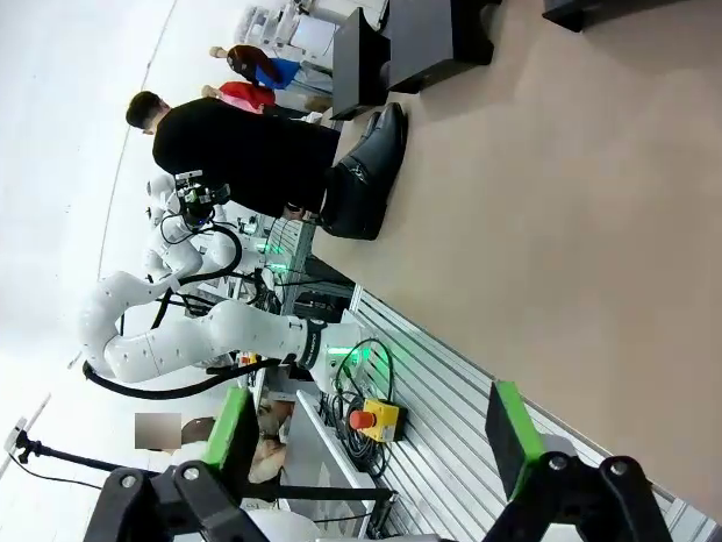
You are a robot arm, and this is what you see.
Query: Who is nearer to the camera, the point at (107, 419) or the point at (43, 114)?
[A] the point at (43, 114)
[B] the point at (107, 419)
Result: B
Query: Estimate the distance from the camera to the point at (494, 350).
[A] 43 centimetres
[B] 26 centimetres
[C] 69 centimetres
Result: A
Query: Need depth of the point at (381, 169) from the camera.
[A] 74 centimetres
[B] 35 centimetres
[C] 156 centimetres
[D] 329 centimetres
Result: A
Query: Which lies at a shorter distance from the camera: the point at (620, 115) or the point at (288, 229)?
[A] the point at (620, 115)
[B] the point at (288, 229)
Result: A
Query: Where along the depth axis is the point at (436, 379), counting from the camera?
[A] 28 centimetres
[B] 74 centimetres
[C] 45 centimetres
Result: B
